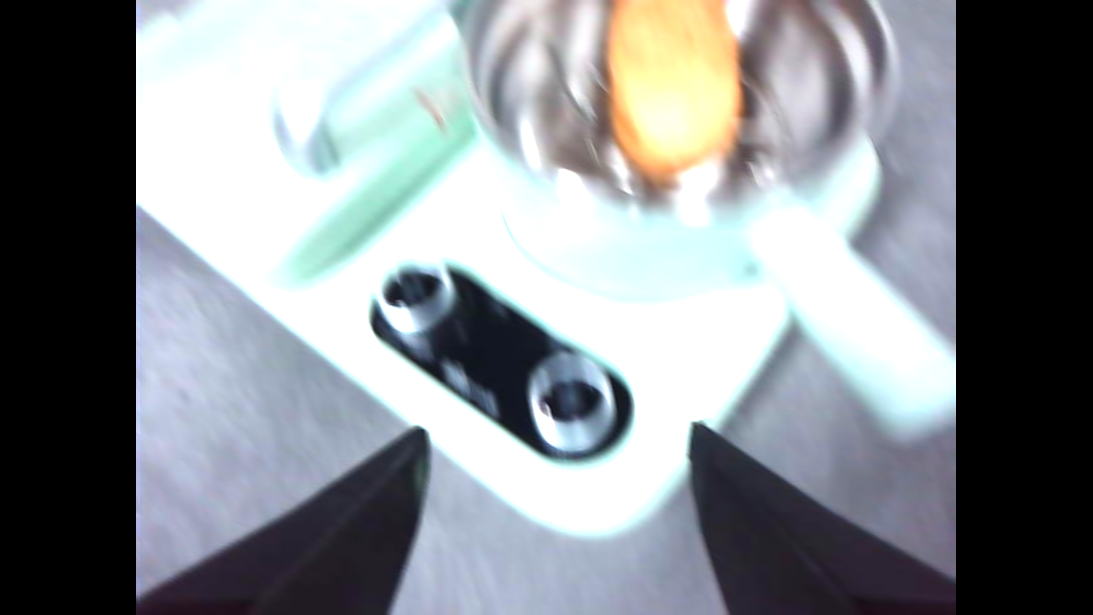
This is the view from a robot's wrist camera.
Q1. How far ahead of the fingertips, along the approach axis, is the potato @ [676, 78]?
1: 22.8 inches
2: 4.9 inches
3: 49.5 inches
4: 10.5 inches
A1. 2

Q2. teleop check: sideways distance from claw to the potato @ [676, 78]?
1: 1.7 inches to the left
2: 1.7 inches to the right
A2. 2

